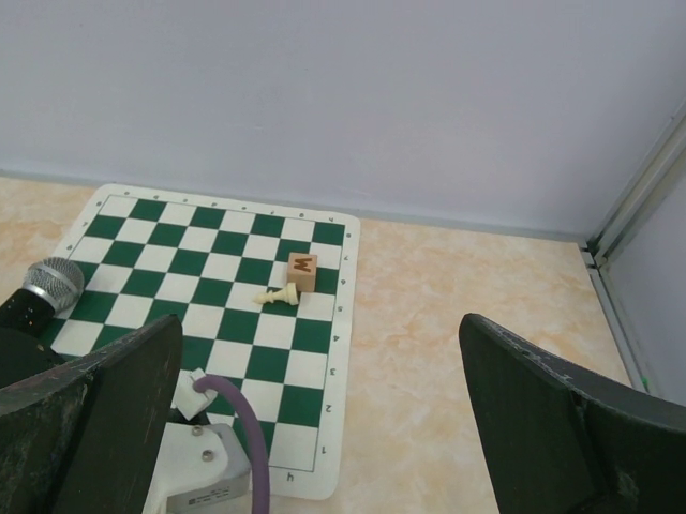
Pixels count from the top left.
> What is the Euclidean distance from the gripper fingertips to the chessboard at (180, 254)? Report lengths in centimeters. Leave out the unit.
41.1
